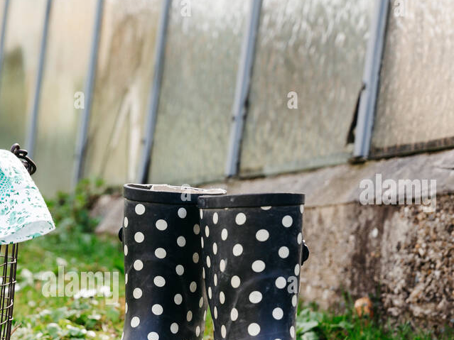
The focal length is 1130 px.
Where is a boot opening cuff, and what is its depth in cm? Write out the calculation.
Position in the image: (250, 200)
Endpoints: (199, 202), (304, 198)
Size in pixels = √((304 - 199)² + (202 - 198)²) = 105 px
Actual size ≈ 11.7 cm
Distance = focal length · actual size / size in pixels = 1130 · 11.7 / 105 = 125.9 cm
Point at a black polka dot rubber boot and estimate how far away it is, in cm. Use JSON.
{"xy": [263, 335], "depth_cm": 126.0}
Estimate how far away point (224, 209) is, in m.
1.27
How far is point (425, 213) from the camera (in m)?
1.68
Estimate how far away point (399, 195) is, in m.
1.73
